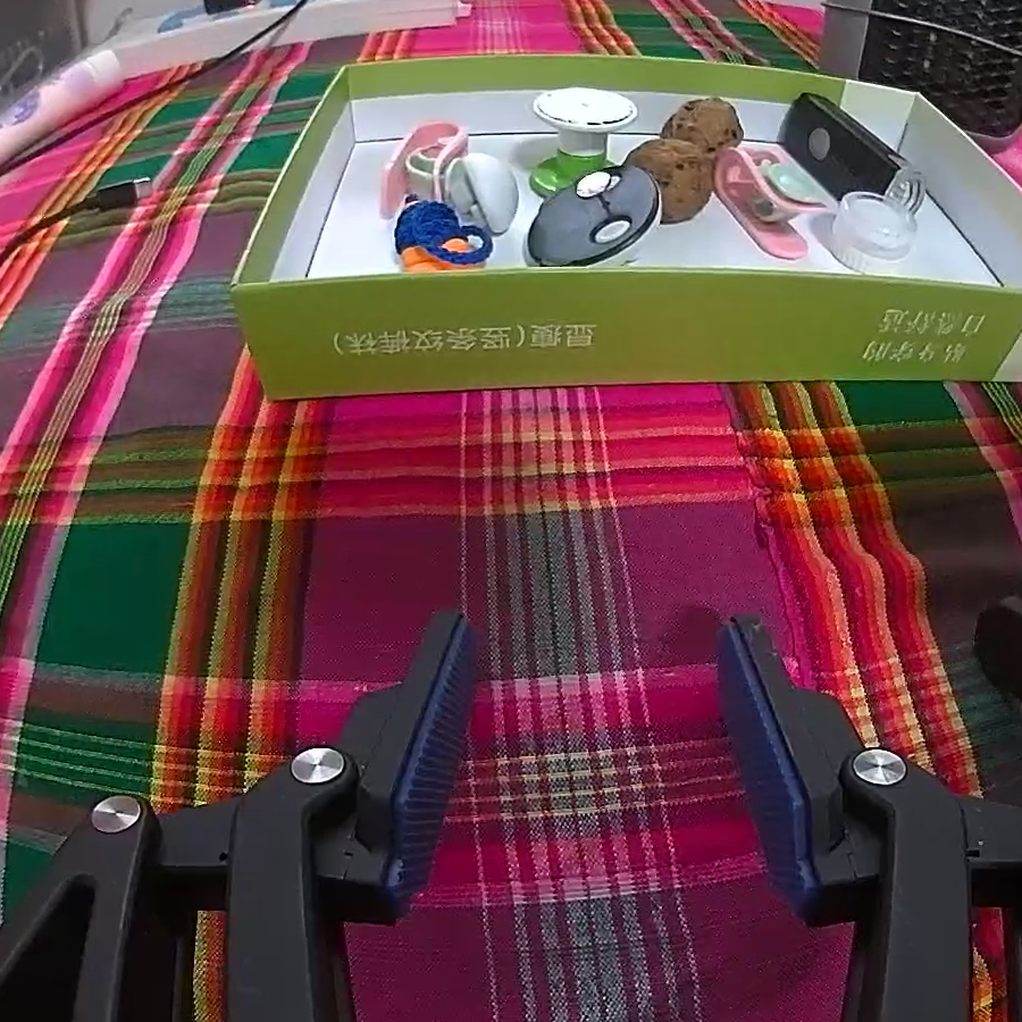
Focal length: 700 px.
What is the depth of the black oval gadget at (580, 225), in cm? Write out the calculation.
Actual size ≈ 4.1 cm
Edge pixels: (529, 255), (656, 184)
Size in pixels = √((656 - 529)² + (255 - 184)²) = 145 px
Distance from the camera = focal length · actual size / size in pixels = 700 · 4.1 / 145 = 19.8 cm
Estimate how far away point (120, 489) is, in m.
0.141
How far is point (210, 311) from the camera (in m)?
0.182
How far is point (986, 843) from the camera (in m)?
0.064
